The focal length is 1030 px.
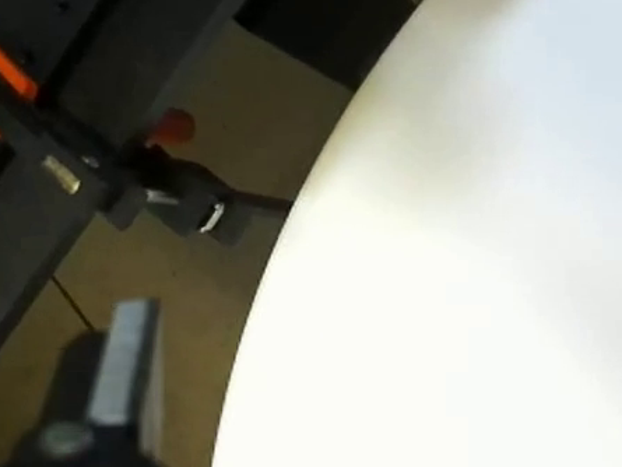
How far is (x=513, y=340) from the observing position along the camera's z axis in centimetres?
47.0

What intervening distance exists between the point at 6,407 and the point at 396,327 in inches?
45.20

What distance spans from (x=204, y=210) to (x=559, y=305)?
0.163 meters

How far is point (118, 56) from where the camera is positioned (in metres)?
0.413

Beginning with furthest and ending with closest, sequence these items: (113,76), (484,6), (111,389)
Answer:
(484,6) → (113,76) → (111,389)

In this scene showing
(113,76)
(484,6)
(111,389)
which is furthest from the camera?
(484,6)

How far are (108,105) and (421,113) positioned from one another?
15.4 centimetres

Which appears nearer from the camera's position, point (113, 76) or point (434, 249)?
point (113, 76)

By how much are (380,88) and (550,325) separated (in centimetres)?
13.7

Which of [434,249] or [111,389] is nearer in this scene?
[111,389]

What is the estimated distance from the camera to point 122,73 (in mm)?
413

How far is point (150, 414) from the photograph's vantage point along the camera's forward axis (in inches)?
5.04

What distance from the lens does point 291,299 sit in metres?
0.510

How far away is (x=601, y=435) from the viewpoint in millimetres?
455

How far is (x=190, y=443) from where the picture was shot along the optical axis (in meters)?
1.396

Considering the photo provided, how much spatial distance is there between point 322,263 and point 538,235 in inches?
4.11

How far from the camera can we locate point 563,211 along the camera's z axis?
464 millimetres

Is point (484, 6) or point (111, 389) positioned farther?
point (484, 6)

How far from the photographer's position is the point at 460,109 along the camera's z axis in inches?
19.00

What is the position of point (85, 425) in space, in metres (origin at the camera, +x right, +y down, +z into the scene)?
(-0.026, 0.022, 0.118)

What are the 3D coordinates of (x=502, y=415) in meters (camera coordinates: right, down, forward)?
(0.086, 0.083, 0.470)

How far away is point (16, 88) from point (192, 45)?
2.87 inches

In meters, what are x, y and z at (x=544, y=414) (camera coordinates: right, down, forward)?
(0.103, 0.081, 0.464)
